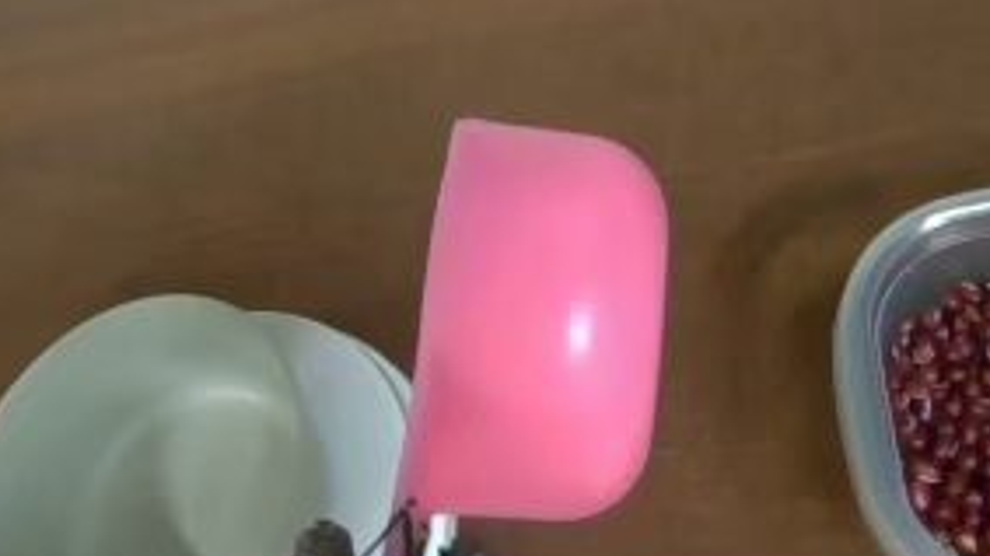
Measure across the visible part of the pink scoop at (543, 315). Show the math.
True size: about 3.5 cm
Endpoints: (519, 516), (566, 135)
Size in the image = sqrt((566 - 519)^2 + (516 - 135)^2) = 384 px
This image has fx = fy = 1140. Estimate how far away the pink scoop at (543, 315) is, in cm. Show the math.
Depth = focal length * true size / size in the image = 1140 * 3.5 / 384 = 10.4 cm
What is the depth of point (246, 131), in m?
0.524
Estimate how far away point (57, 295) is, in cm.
50.8
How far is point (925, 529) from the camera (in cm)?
26.5
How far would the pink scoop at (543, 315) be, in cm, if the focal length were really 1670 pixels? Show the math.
Depth = focal length * true size / size in the image = 1670 * 3.5 / 384 = 15.2 cm
